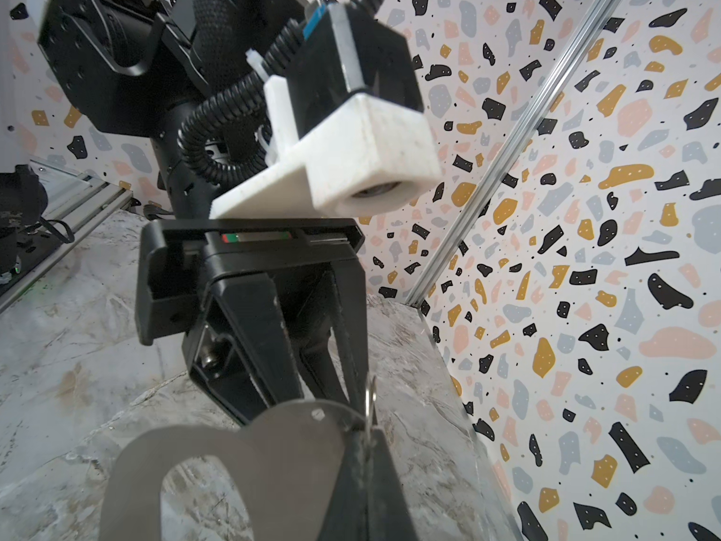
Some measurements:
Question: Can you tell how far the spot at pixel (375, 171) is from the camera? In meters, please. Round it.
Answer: About 0.08 meters.

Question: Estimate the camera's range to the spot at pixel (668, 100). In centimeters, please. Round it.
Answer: About 49 centimeters.

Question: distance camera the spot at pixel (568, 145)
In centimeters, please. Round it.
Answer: About 63 centimeters.

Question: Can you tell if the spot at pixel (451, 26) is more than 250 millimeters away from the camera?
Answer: Yes.

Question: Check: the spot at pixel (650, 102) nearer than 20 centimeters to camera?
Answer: No.

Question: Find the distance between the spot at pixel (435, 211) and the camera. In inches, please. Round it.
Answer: About 32 inches.

